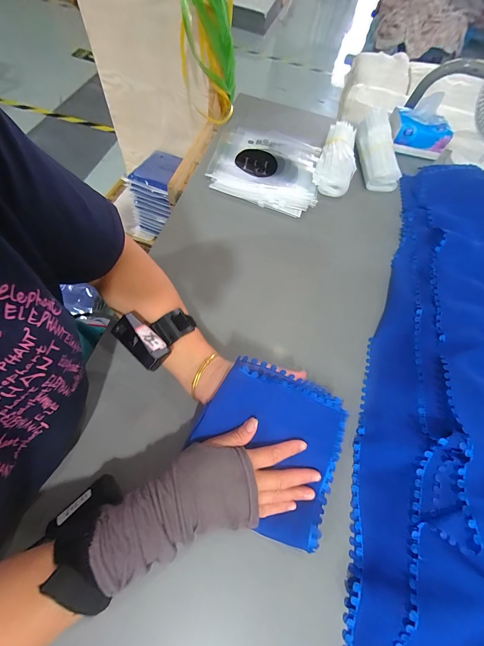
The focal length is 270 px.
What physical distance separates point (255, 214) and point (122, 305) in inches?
13.77

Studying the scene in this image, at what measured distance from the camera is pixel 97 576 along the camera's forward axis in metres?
0.228

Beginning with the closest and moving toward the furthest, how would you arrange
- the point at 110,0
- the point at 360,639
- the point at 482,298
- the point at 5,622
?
the point at 5,622, the point at 360,639, the point at 482,298, the point at 110,0

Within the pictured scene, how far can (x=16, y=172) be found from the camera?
0.202m

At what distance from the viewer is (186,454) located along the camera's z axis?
0.299m

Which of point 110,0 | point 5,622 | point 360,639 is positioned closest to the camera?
point 5,622

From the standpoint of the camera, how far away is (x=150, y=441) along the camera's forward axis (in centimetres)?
35.9

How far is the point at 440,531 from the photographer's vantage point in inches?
11.64

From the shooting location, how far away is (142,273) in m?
0.344

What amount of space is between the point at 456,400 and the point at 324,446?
18.5 centimetres

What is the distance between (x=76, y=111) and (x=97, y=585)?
2.340m

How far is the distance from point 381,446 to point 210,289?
1.173 ft

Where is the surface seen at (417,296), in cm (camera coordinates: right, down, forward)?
(30.5, -4.5, 46.9)

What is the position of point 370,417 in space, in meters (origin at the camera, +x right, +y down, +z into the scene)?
(0.188, 0.139, 0.397)

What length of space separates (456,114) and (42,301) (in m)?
1.372

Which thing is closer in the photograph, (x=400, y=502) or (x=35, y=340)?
(x=35, y=340)

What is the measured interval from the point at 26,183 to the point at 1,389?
0.543 feet

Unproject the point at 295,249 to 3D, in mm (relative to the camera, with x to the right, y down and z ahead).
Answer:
(107, -147, 540)

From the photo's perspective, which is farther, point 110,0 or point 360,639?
point 110,0

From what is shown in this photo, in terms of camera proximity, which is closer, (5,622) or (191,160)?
(5,622)

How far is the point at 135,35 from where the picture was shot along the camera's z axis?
1.879 feet

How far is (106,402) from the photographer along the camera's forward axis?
0.363 m

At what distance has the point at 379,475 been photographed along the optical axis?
354 millimetres
